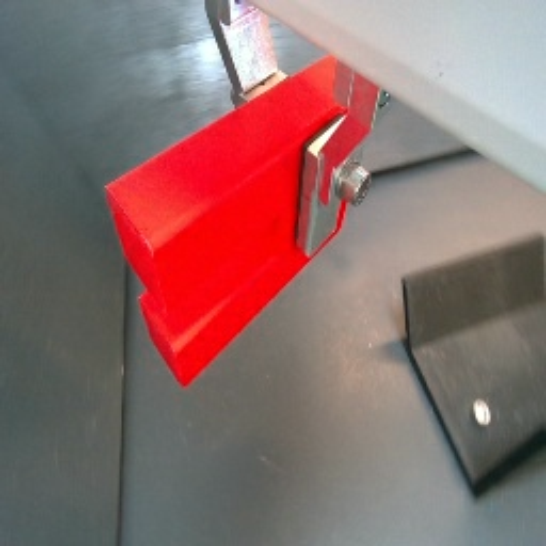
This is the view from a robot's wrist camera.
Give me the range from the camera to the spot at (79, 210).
approx. 0.272 m
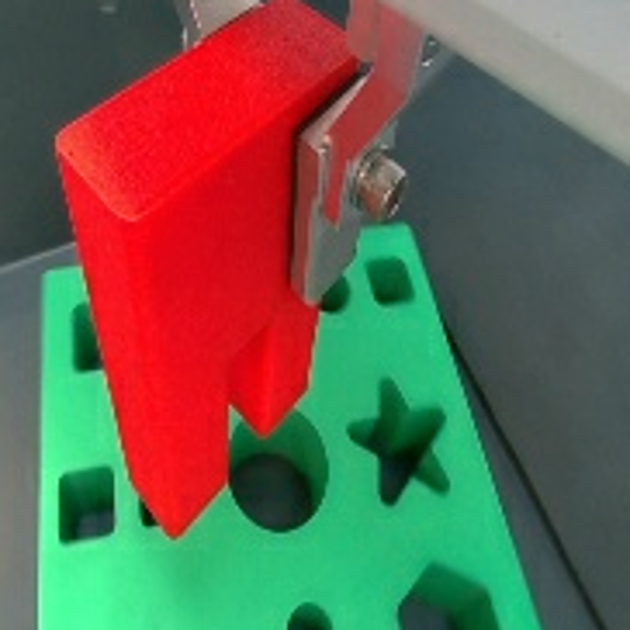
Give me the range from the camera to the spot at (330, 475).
approx. 0.279 m
